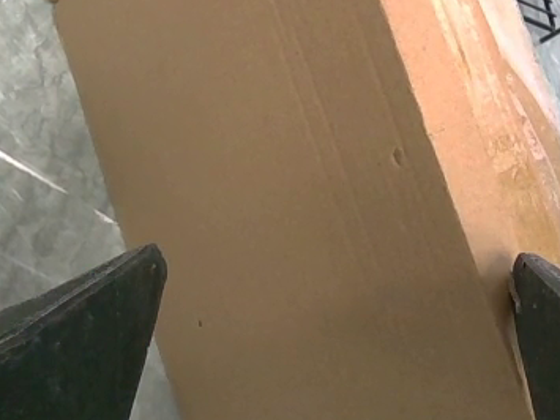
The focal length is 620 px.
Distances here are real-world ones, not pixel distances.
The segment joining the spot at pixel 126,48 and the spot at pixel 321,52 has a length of 0.115 m.
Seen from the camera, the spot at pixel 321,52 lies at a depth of 0.164 m.
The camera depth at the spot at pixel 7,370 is 0.091 m.
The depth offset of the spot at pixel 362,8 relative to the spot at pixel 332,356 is -0.038 m.
